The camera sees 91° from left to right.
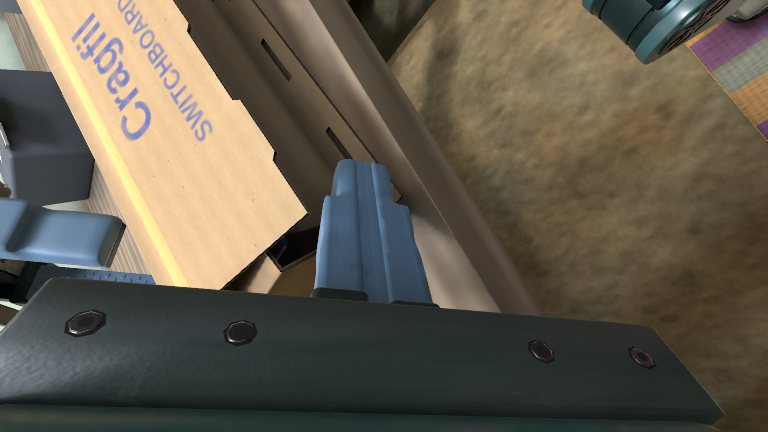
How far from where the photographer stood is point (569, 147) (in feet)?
2.846

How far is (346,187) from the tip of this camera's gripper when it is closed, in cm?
2.6

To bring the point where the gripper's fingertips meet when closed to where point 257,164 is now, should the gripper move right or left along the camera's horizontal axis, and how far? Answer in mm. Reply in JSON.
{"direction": "left", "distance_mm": 32}

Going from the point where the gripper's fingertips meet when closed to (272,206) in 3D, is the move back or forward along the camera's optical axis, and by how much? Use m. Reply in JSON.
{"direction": "back", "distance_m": 0.031}

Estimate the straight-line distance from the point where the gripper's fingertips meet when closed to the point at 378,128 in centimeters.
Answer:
2.8

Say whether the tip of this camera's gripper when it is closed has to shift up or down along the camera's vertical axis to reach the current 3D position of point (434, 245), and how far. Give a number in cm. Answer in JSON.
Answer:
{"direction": "down", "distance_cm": 2.5}

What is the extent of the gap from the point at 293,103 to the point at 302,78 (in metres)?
0.014

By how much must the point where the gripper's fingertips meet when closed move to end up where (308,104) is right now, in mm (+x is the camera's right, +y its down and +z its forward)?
(-27, -41, 33)

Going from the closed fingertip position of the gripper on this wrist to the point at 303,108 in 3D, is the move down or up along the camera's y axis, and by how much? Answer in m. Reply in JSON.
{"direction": "up", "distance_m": 0.040}

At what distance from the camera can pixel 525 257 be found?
0.992 meters

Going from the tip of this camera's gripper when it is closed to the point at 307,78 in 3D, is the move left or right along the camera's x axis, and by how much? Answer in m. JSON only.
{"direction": "left", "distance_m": 0.027}

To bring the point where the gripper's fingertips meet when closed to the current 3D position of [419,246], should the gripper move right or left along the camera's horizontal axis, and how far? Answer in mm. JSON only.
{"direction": "right", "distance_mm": 25}

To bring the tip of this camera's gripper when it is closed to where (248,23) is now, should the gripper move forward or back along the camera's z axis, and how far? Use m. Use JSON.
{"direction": "forward", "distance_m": 0.050}

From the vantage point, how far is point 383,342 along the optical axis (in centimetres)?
6.1

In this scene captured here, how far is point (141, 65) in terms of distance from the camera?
146 mm

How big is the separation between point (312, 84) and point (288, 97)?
0.066ft

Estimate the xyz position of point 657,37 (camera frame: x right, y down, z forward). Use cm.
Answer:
(25.2, -16.4, 34.8)

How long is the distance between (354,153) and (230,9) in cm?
11.8

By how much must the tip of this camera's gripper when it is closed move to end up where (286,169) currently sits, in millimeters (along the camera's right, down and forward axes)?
(-33, -7, 14)

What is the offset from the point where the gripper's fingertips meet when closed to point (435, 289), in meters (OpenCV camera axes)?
(0.032, 0.045, 0.010)
